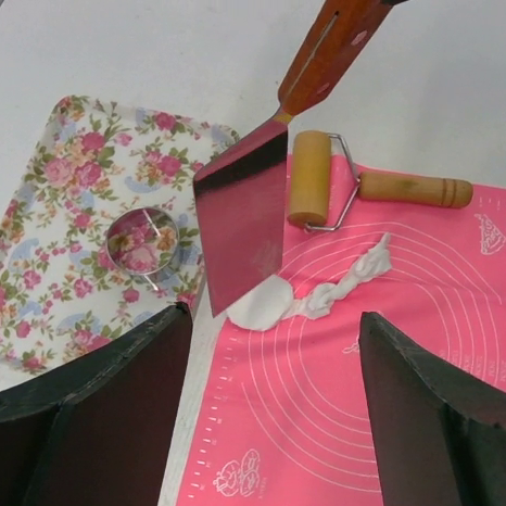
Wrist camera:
What left-right shift would put the TCP in line with the wooden rolling pin seen at <391, 187>? Measure in cm. Return JSON. Count right as positive.
=> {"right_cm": 10.7}
What left-right shift would put the TCP in line with the floral tray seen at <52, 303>? Measure in cm. Return JSON. Positive means right.
=> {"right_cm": -22.8}
What's the distance to the wooden rolling pin seen at <391, 187> from the camera position? Measure in cm. Return JSON.
=> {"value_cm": 47.8}
Robot, how far forward along the gripper's axis is the floral tray from your fingertips? Measure in cm. Return JSON.
=> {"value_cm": 17.8}
